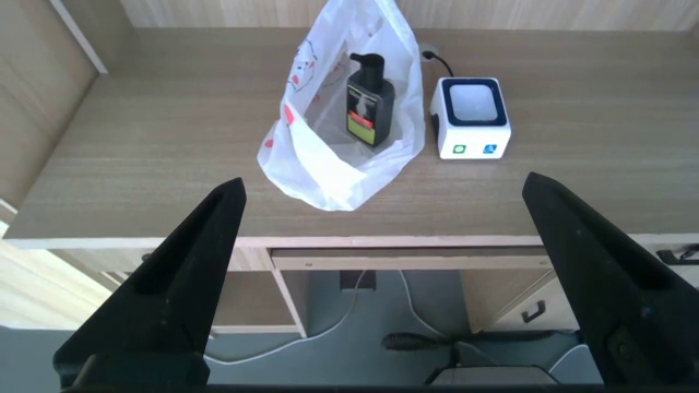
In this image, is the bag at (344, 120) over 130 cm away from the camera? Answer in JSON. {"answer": false}
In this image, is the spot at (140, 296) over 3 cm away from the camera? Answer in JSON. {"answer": true}
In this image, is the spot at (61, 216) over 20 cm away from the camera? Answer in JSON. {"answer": true}
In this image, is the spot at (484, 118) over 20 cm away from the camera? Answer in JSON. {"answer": true}
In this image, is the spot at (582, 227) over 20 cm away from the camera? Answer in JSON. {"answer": false}
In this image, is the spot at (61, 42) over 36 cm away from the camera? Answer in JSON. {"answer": true}
